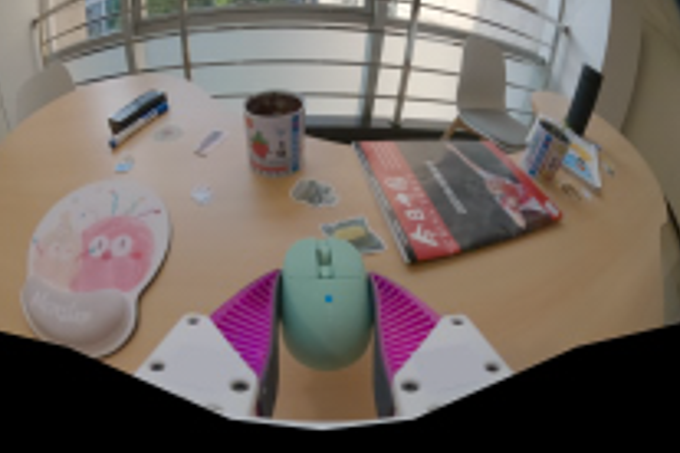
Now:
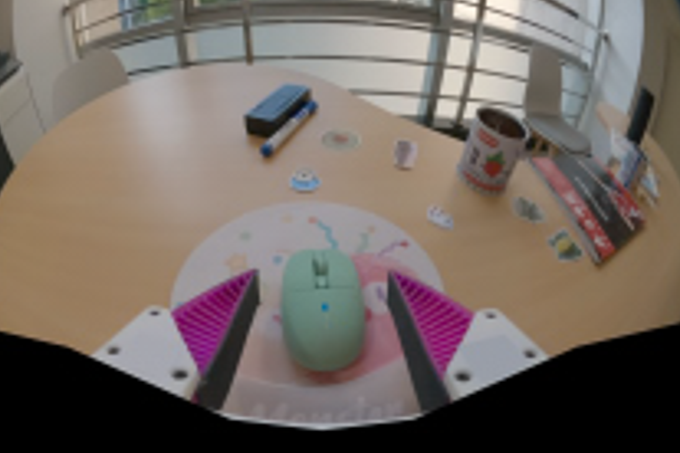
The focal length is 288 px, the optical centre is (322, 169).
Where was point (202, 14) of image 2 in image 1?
[151, 24]
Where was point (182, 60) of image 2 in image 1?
[130, 69]
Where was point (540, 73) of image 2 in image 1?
[476, 67]
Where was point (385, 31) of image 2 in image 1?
[317, 33]
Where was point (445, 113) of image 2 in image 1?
[382, 113]
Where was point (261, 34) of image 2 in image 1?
[200, 42]
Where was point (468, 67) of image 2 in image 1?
[403, 65]
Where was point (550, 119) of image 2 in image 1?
[488, 114]
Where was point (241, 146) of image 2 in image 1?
[104, 141]
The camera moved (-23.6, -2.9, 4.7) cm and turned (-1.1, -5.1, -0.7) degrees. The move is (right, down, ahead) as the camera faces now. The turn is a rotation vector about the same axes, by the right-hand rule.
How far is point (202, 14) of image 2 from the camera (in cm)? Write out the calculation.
In image 1: (151, 24)
Lens distortion: too large to triangulate
Depth ≈ 138.2 cm
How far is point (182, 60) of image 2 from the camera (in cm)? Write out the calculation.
In image 1: (130, 69)
Lens distortion: too large to triangulate
Depth ≈ 149.3 cm
